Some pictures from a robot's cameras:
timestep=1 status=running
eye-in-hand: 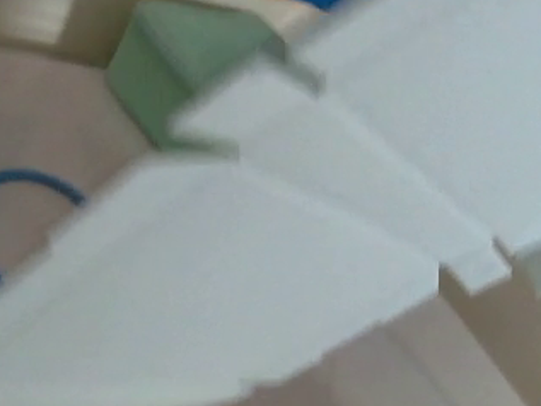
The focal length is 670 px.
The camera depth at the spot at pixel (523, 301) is 33.1 inches.
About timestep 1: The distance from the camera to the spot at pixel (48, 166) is 23.4 inches.
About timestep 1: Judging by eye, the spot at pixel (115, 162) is 25.8 inches from the camera.
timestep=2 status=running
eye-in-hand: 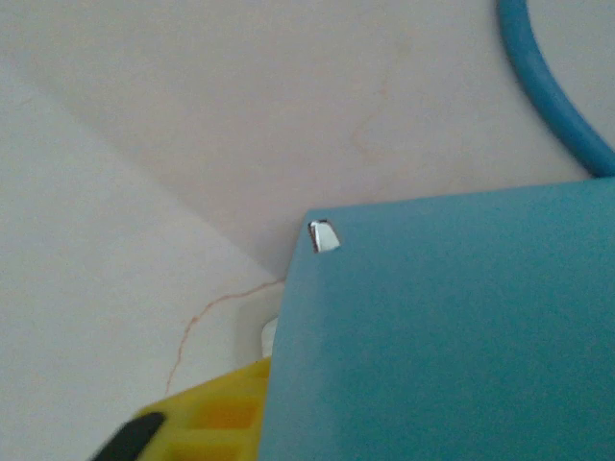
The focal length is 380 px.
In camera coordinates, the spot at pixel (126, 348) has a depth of 5.1 inches.
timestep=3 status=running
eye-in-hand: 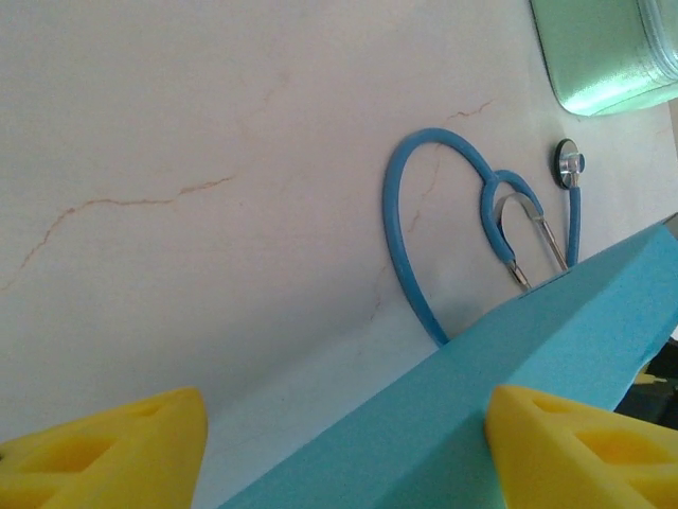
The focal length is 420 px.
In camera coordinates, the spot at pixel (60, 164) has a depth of 6.4 inches.
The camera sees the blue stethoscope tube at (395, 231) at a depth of 9.8 inches.
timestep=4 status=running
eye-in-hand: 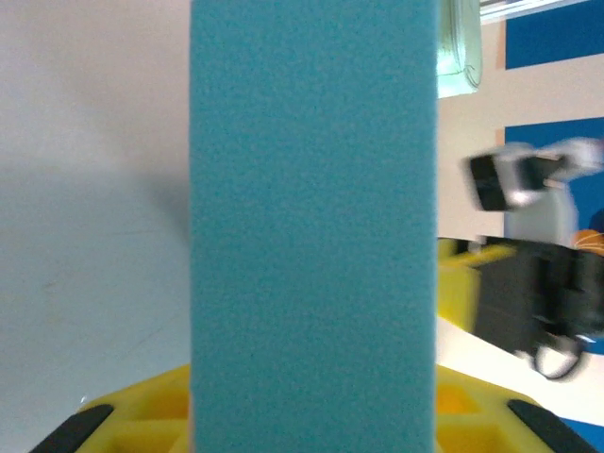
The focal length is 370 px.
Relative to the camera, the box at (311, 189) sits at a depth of 1.9 inches.
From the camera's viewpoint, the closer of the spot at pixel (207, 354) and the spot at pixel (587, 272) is the spot at pixel (207, 354).
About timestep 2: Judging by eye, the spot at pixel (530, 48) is 5.3 inches from the camera.
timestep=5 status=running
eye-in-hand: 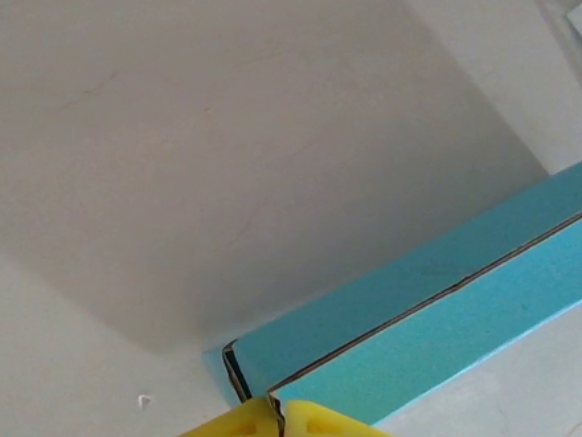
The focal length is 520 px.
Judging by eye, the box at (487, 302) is 4.2 inches from the camera.
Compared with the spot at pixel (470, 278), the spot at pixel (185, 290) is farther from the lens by 4.7 inches.
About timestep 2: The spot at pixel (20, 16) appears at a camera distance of 5.3 inches.
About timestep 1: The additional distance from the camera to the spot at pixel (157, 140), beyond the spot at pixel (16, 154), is 5.0 inches.
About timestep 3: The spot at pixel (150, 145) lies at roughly 7.1 inches from the camera.
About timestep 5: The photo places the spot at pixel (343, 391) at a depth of 3.7 inches.
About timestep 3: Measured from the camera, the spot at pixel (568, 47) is 14.2 inches away.
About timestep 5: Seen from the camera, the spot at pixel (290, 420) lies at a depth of 3.2 inches.
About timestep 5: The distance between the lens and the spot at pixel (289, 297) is 9.4 inches.
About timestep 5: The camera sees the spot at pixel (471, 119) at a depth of 10.6 inches.
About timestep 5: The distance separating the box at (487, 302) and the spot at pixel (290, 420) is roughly 2.0 inches.
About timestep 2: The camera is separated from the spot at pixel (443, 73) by 5.4 inches.
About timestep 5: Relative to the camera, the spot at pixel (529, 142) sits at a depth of 10.8 inches.
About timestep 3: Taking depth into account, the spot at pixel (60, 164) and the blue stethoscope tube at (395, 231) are 6.6 inches apart.
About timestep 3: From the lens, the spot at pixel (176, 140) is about 7.4 inches away.
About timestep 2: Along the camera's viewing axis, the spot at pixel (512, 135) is 5.4 inches out.
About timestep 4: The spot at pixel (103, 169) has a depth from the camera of 5.6 inches.
